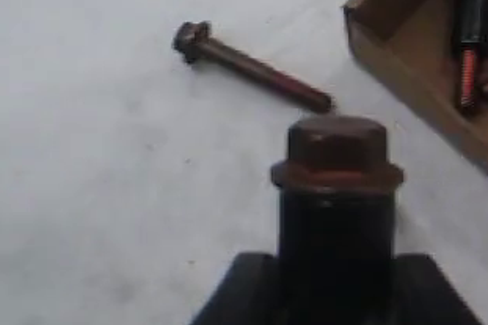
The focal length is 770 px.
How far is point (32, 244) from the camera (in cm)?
30.8
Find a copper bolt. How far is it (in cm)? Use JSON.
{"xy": [195, 40], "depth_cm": 32.9}
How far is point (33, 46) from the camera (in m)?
0.351
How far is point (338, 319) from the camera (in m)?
0.111
